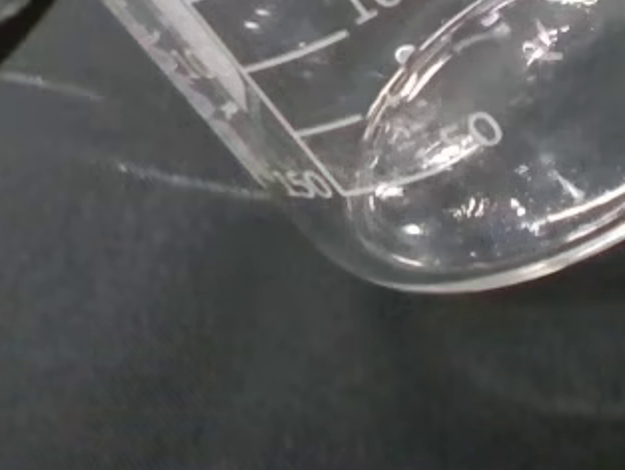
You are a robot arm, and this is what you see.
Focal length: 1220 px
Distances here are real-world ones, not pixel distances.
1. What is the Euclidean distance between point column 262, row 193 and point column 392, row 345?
About 4.2 centimetres
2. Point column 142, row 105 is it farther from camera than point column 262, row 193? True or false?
True
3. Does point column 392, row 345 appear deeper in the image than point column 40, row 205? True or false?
False
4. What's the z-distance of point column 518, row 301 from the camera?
About 14.7 centimetres
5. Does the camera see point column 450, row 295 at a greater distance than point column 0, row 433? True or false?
False
